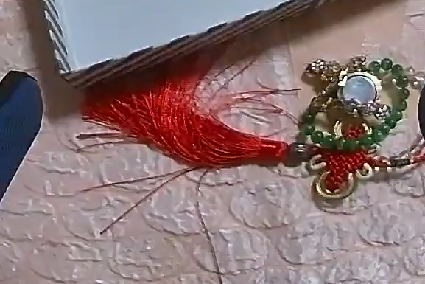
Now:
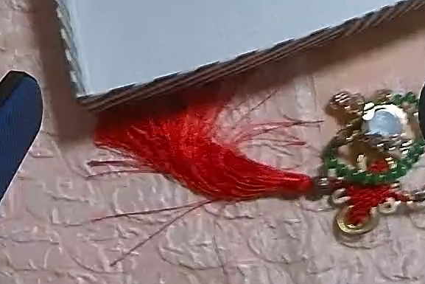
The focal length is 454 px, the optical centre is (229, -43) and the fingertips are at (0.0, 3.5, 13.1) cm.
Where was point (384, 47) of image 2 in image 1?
[359, 15]
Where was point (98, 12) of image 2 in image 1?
out of view
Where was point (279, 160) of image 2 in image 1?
[257, 128]
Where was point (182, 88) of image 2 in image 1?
[161, 60]
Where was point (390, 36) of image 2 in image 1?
[364, 4]
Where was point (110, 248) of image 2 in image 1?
[100, 216]
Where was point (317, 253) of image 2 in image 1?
[297, 219]
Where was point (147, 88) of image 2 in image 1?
[128, 61]
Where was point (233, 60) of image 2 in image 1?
[206, 32]
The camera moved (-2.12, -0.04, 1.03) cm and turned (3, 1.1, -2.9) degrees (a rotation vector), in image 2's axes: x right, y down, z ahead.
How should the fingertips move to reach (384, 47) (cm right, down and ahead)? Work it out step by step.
In image 1: (359, 15)
Lens distortion: too large to triangulate
Depth by eye ≈ 26.9 cm
Right of the camera ≈ 9.7 cm
Down from the camera ≈ 5.7 cm
Offset = (right, down, depth) − fingertips = (9.7, 5.7, 26.9) − (0.0, 3.5, 13.1) = (9.7, 2.2, 13.8) cm
Between the fingers? no
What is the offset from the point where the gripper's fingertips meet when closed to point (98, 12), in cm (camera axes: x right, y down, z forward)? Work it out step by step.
In image 1: out of view, so can't triangulate
Depth by eye ≈ 26.5 cm
Right of the camera ≈ -7.9 cm
Down from the camera ≈ 3.3 cm
Offset = (right, down, depth) − fingertips = (-7.9, 3.3, 26.5) − (0.0, 3.5, 13.1) = (-7.9, -0.2, 13.4) cm
Between the fingers? no
